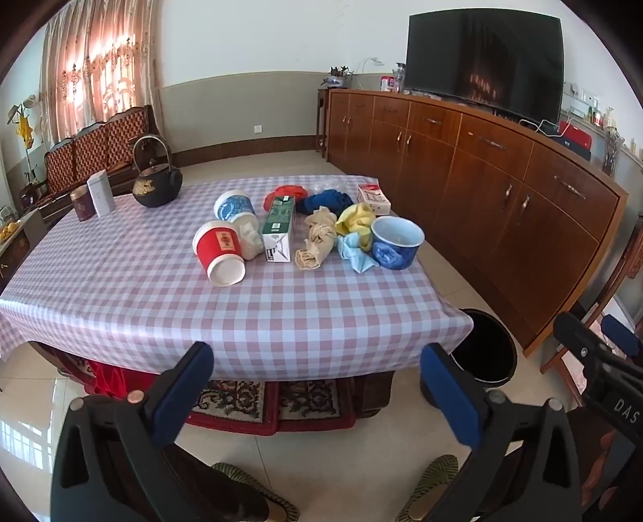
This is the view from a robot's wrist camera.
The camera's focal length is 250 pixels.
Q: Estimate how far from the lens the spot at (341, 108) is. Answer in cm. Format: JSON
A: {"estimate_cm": 175.5}
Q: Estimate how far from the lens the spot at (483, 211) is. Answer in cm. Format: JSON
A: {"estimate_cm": 85.0}
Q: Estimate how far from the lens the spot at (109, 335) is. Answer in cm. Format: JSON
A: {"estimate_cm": 26.7}
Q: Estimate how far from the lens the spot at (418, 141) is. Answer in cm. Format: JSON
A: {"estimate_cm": 109.7}
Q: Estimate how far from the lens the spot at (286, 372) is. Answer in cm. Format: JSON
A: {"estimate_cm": 31.9}
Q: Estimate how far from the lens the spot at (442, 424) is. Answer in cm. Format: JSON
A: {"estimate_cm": 56.0}
